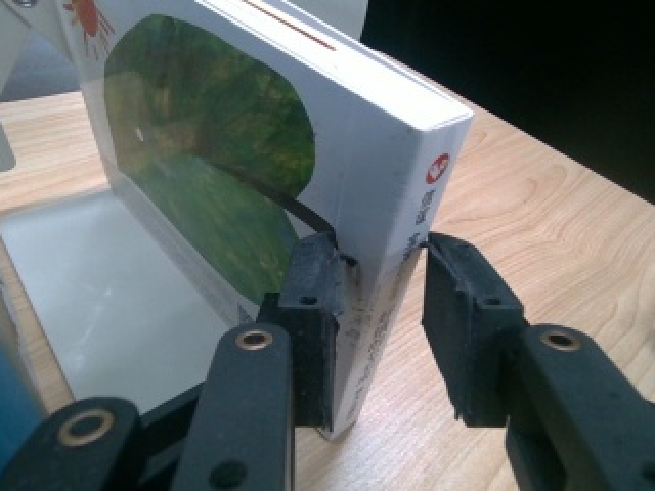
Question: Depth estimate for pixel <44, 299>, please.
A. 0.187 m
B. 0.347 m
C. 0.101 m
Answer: A. 0.187 m

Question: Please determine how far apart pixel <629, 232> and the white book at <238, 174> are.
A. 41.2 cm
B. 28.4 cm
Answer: B. 28.4 cm

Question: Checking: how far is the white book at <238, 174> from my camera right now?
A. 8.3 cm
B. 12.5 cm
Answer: B. 12.5 cm

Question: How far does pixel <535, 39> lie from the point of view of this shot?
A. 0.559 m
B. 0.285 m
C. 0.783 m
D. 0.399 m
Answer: C. 0.783 m

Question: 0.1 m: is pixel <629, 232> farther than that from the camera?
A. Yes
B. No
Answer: A. Yes

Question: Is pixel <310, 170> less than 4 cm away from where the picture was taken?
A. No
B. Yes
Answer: A. No

